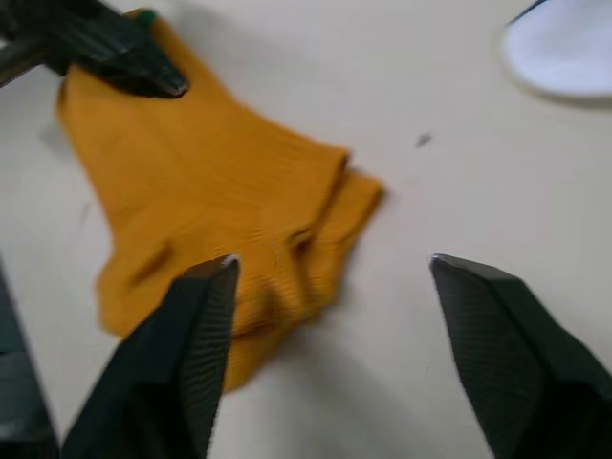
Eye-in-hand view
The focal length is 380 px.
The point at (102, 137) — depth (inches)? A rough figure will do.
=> Looks like 7 in.
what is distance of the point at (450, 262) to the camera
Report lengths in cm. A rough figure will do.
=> Close to 10 cm.
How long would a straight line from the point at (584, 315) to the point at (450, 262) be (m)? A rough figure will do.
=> About 0.04 m apart.
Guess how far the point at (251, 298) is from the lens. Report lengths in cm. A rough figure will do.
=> Its depth is about 12 cm.
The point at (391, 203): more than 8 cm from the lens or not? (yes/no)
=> Yes.
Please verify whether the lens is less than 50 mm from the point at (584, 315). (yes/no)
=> No.
